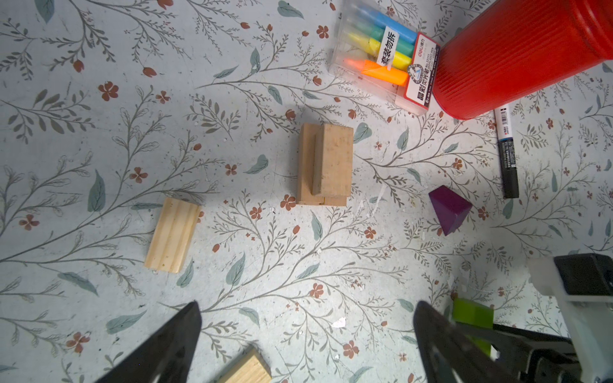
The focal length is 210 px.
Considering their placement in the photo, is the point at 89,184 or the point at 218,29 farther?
the point at 218,29

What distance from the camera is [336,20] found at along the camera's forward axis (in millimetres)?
272

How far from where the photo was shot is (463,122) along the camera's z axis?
31.0 centimetres

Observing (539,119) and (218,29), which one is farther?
(539,119)

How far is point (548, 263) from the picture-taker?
198mm

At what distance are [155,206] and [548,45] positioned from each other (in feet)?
1.267

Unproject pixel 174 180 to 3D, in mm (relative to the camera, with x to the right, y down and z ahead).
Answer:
(-131, -11, 212)

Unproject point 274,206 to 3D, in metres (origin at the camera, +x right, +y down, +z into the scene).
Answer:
(-0.035, 0.015, 0.234)

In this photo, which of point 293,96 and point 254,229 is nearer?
point 254,229

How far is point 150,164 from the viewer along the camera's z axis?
20.8cm

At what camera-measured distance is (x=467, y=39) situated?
252mm

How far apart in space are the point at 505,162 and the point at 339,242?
274 mm

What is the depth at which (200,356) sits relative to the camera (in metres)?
0.205

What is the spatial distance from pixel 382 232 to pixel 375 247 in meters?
0.019

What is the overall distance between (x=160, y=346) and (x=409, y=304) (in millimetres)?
274

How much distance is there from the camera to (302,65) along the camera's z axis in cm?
25.6

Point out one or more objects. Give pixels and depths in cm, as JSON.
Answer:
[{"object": "tower", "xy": [326, 162], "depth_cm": 19.1}]

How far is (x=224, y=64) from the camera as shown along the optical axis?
23.3 centimetres
